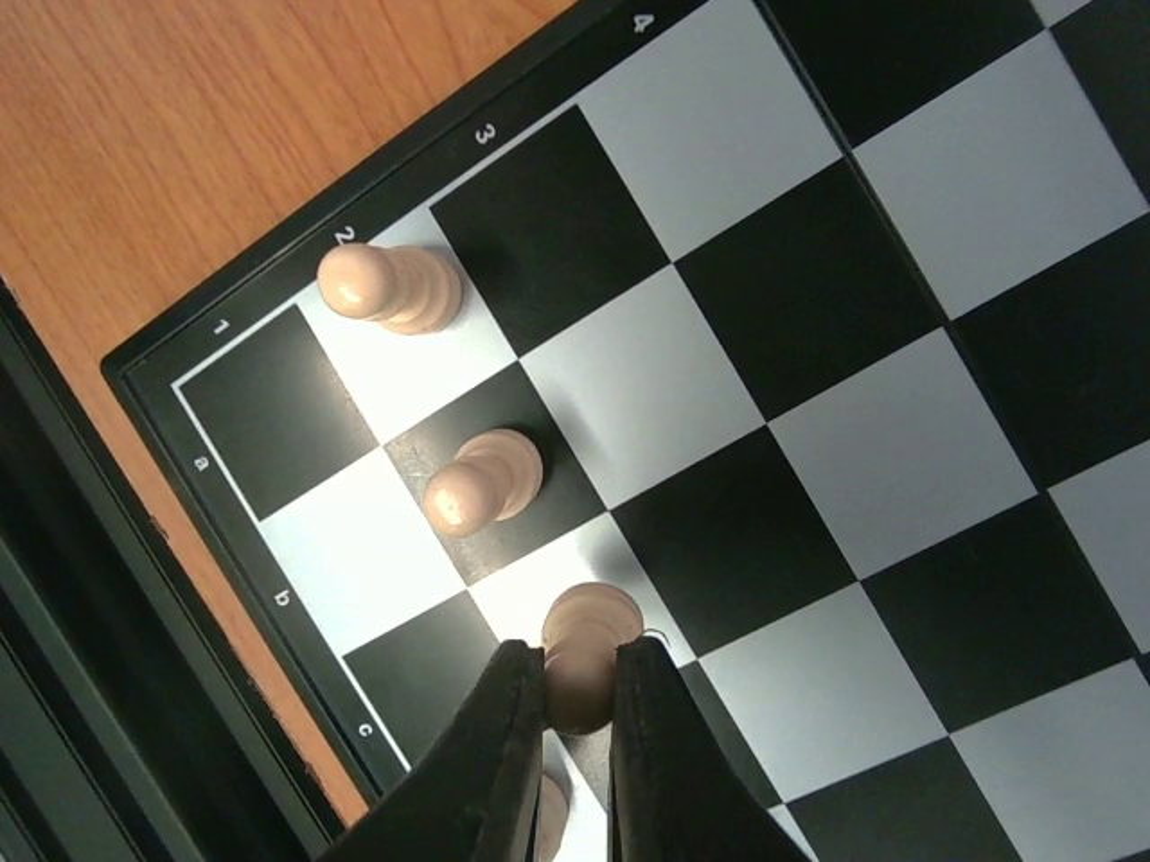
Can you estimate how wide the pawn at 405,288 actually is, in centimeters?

1.2

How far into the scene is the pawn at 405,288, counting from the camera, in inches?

4.2

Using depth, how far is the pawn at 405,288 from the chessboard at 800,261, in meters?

0.064

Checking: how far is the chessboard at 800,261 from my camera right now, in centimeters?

11.5

